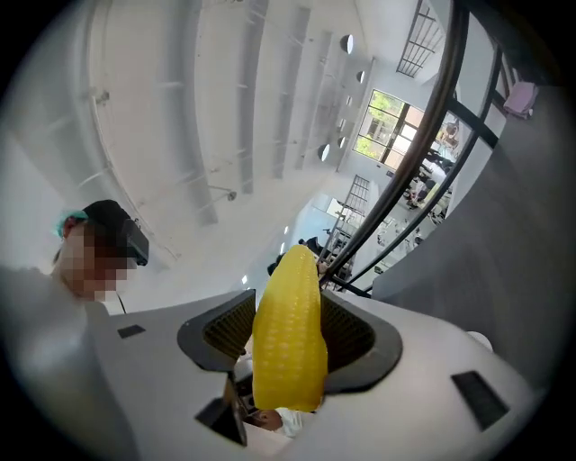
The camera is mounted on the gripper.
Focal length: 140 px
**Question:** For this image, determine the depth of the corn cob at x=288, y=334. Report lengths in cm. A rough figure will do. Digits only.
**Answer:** 7

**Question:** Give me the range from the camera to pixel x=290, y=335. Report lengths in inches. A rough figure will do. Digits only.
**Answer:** 3

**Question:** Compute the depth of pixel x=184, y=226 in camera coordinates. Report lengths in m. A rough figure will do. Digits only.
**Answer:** 2.22

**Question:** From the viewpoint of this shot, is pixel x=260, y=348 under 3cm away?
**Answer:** nope

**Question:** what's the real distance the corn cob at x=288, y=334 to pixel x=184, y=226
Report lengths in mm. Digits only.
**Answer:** 2938

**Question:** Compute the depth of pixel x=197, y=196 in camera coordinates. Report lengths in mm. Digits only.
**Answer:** 2242

